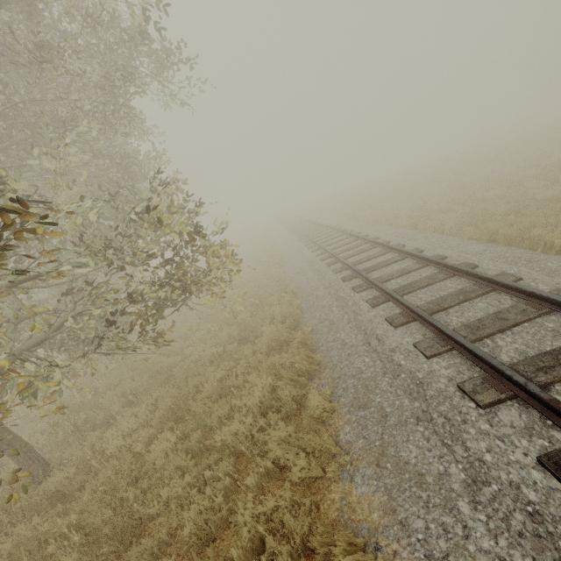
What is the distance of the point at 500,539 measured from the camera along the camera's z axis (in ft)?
7.50

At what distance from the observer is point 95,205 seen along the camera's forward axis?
21.6 feet

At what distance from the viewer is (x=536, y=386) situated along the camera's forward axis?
296cm

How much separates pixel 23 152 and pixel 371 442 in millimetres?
9118

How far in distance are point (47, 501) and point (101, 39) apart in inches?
366

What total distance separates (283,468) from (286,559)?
134 cm

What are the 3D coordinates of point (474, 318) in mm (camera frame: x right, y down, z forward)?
(3245, 637, 4688)

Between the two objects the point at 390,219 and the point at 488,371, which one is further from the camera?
the point at 390,219

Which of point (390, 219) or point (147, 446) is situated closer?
point (147, 446)

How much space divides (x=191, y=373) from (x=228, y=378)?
1.17 m

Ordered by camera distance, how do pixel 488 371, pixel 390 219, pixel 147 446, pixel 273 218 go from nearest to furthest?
pixel 488 371, pixel 147 446, pixel 390 219, pixel 273 218

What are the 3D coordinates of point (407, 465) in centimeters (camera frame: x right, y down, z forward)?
(140, 204, 309)

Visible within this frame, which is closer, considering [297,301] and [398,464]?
[398,464]

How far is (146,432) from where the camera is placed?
5.77 m

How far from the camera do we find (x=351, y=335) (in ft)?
19.4

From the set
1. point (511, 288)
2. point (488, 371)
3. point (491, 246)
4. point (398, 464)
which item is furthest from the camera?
point (491, 246)

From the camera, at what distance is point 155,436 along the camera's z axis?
5.79 m

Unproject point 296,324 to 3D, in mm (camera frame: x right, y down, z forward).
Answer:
(461, 1259, 7977)

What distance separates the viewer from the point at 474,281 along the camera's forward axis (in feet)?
18.8

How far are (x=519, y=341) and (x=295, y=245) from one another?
45.7 feet

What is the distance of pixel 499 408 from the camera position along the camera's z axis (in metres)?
3.13

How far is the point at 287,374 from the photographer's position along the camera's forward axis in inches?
217
